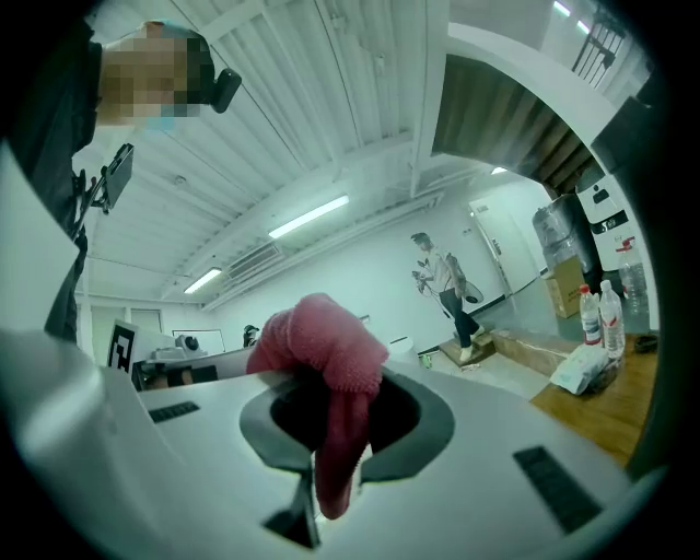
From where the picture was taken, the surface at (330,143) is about 4.4ft away.
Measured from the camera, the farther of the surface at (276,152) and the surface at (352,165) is the surface at (352,165).
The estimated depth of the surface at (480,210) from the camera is 8.8ft.
